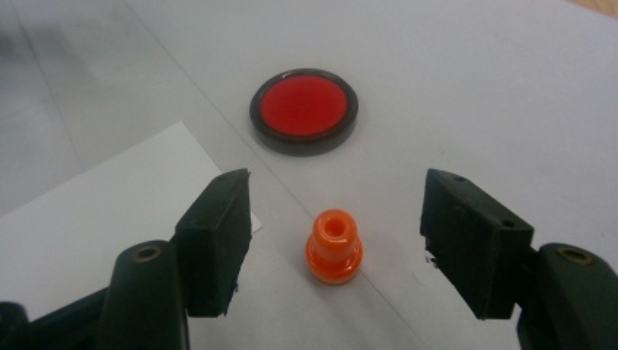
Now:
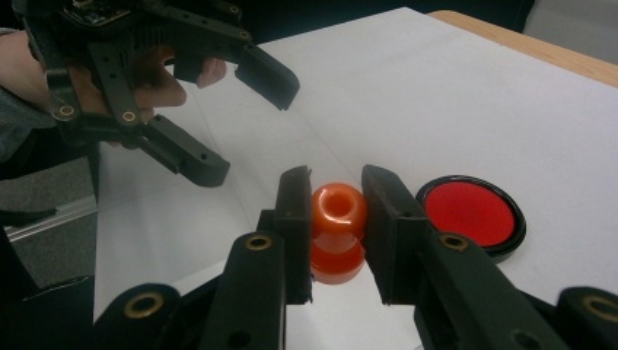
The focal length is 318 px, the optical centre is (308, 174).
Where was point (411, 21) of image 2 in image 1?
out of view
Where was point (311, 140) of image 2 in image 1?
[157, 56]
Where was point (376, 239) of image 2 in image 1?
on the gripper
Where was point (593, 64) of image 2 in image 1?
out of view
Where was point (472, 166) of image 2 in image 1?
[324, 60]
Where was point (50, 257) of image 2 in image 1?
out of view
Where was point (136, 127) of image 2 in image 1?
moved
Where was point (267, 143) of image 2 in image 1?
[106, 65]
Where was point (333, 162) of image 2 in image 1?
[178, 75]
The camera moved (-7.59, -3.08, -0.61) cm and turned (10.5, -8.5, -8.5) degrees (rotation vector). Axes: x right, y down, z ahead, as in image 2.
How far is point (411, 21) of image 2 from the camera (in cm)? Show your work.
In image 1: out of view, so can't triangulate
Estimated depth: about 49.5 cm
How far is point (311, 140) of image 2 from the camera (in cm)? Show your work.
In image 1: (157, 56)
Lens distortion: small
With the camera's turn undone = (157, 56) rotated by (-10.5, 8.5, 8.5) degrees = (230, 108)
Disparity in x = 230 - 311 = -81 px
Pixels from centre = 230 - 308 = -78 px
Depth = (focal length * move right - pixels from centre * move ahead) / disparity = (318 * (-7.59) - (-78) * (-0.61)) / (-81) = (-2413.62 - 47.58) / (-81) = -2461.2 / (-81) = 30.4 cm
